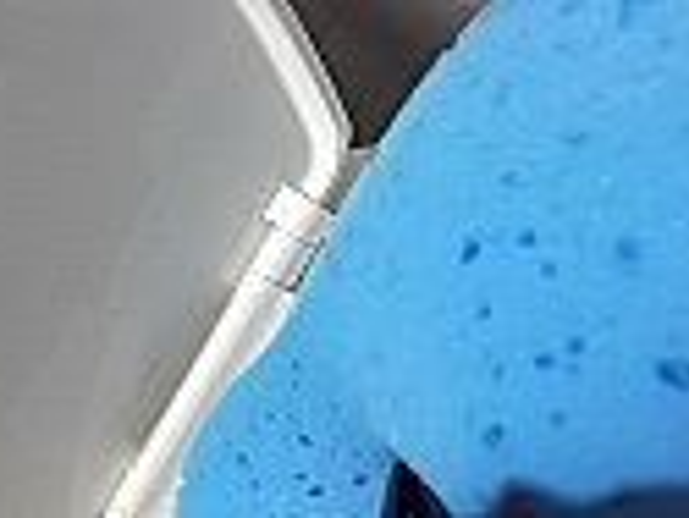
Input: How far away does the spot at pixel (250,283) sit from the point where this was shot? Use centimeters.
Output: 23.1
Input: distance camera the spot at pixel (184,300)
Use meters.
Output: 0.229
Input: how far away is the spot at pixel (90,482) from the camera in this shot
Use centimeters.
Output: 23.3
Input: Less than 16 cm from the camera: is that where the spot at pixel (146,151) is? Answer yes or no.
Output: No.
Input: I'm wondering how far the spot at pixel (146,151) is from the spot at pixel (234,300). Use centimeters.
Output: 7.7
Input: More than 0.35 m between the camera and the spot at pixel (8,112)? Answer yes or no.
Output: No.
